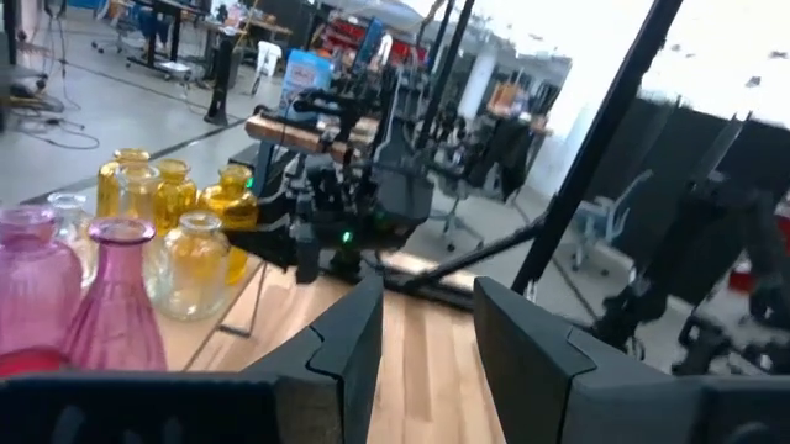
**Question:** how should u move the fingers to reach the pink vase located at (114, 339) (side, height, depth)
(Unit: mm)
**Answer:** 190 mm left, 98 mm down and 114 mm forward, gripper frame.

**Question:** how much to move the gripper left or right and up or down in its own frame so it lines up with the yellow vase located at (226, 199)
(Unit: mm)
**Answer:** To line the gripper up with the yellow vase located at (226, 199) in its own frame, it should move 192 mm left and 63 mm down.

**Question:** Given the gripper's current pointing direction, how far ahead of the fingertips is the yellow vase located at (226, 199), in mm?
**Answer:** Looks like 309 mm.

